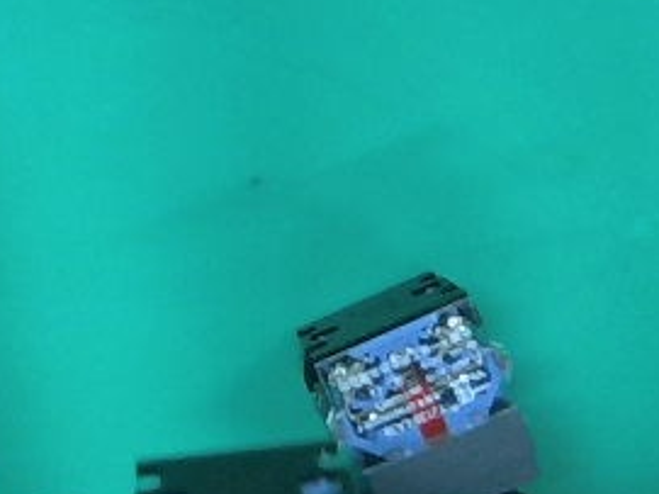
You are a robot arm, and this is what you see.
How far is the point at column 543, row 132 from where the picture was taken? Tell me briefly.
24.8 centimetres or so.

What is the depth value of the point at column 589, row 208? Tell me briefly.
Looks like 25.2 centimetres.

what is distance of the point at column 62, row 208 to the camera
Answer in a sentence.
It's roughly 23.6 centimetres from the lens.

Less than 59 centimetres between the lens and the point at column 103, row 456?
yep

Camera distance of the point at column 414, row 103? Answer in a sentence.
It's roughly 24.3 centimetres from the lens.

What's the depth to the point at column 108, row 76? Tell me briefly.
23.3 centimetres from the camera.

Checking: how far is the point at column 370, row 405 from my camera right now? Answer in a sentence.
It's roughly 22.5 centimetres from the lens.

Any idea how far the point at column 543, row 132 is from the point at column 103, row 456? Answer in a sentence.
The distance is about 11.7 centimetres.

